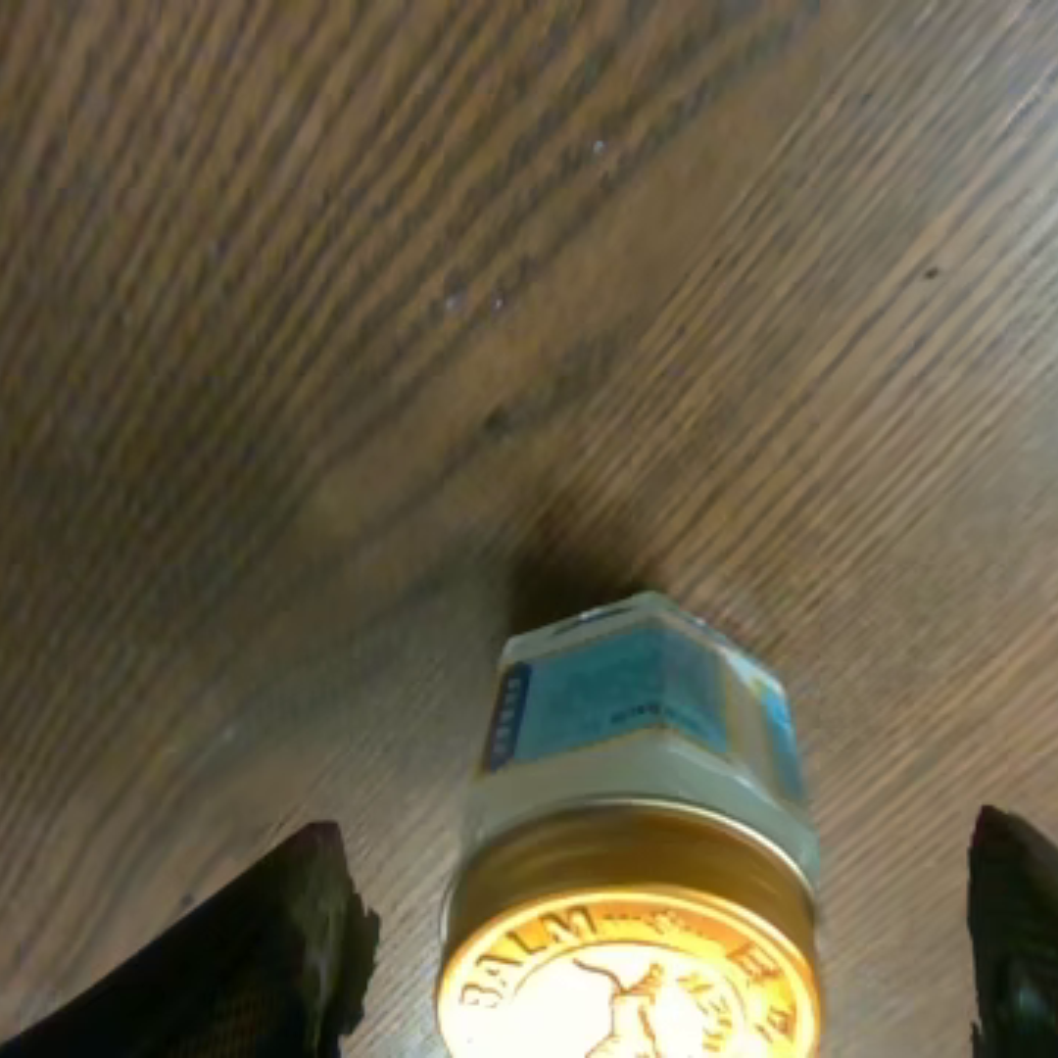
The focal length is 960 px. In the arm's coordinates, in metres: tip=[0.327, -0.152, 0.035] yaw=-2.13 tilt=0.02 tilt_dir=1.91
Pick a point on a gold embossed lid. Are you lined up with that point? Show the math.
Gold embossed lid: pixel (648, 959)
Spot straight below the gripper: (621, 875)
Offset right in the picture ≈ 0.002 m
Offset up in the picture ≈ -0.003 m
Picture right, in the arm's axes = (cos(yaw), sin(yaw)) = (cos(-2.13), sin(-2.13)) = (-0.531, -0.848)
Picture up, in the arm's axes = (-sin(yaw), cos(yaw)) = (0.848, -0.531)
Move = offset right × picture right + offset up × picture up = 0.002 × (-0.531, -0.848) + (-0.003) × (0.848, -0.531) = (-0.004, 0.000) m
Target = tip + move = (0.327, -0.152) + (-0.004, 0.000) = (0.323, -0.152) m
Length of the move = √((-0.004)² + 0.000²) = 0.004 m
Lined up (within 0.02 m)? 0.004 < 0.02, so yes
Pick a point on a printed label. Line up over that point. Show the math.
Printed label: pixel (627, 686)
Spot straight below the gripper: (621, 875)
Offset right in the picture ≈ 0.000 m
Offset up in the picture ≈ 0.008 m
Picture right, in the arm's axes = (cos(yaw), sin(yaw)) = (cos(-2.13), sin(-2.13)) = (-0.531, -0.848)
Picture up, in the arm's axes = (-sin(yaw), cos(yaw)) = (0.848, -0.531)
Move = offset right × picture right + offset up × picture up = 0.000 × (-0.531, -0.848) + 0.008 × (0.848, -0.531) = (0.007, -0.004) m
Target = tip + move = (0.327, -0.152) + (0.007, -0.004) = (0.334, -0.156) m
Length of the move = √(0.007² + (-0.004)²) = 0.008 m
Lined up already (within 0.02 m)? 0.008 < 0.02, so yes
